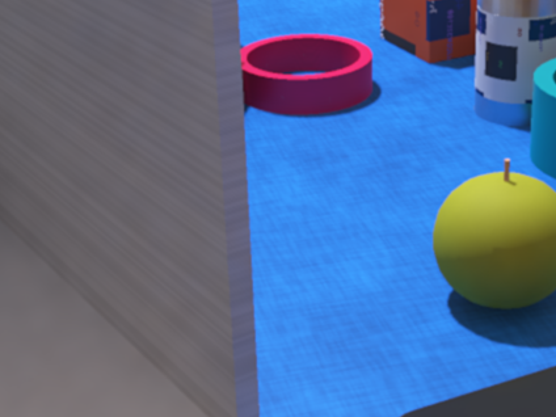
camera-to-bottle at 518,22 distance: 76.8 centimeters
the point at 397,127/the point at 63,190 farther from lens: the point at 397,127
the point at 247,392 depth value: 48.7 centimeters
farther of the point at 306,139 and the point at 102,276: the point at 306,139
